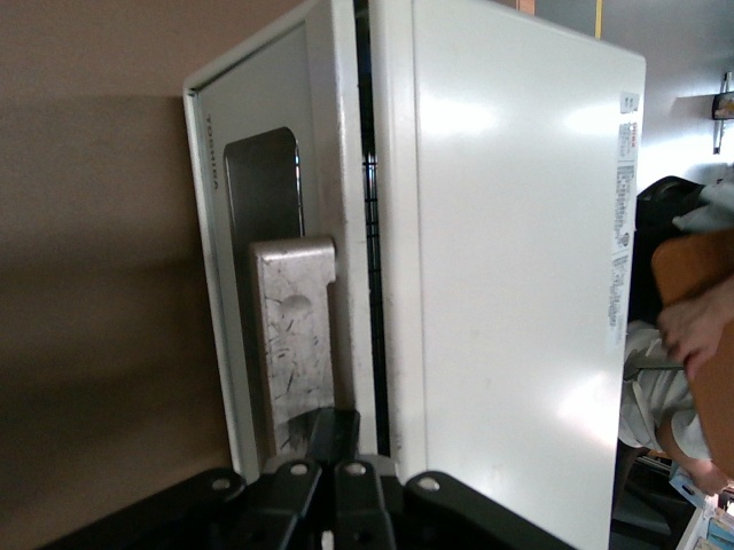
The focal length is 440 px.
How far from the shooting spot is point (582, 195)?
8.70 inches

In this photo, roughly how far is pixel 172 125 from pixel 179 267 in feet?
0.302

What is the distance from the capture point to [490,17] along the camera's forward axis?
156 mm

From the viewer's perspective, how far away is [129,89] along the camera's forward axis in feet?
0.864

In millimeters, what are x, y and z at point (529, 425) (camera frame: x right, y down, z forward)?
(77, 74, 215)

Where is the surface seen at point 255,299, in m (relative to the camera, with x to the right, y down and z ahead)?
(-0.035, 0.007, 0.133)

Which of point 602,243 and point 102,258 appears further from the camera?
point 102,258

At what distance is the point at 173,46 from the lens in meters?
0.276

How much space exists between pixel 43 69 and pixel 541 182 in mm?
266

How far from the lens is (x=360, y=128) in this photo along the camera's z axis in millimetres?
137

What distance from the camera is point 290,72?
16.0 centimetres

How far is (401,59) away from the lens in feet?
0.436

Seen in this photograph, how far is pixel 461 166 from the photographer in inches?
6.17

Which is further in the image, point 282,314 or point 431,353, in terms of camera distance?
point 431,353

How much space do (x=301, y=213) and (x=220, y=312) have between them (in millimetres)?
141

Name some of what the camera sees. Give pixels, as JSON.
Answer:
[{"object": "oven door", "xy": [247, 241]}]

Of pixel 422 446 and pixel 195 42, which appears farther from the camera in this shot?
pixel 195 42

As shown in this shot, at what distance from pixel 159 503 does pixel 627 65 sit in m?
0.284
